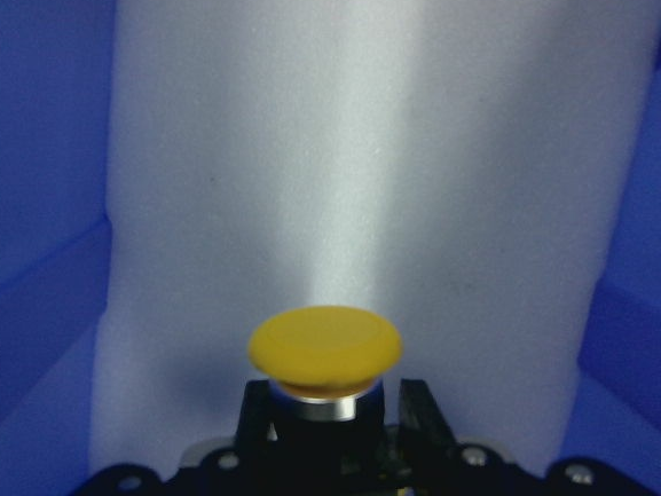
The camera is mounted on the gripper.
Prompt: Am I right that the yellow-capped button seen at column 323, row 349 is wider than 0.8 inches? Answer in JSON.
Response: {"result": true}

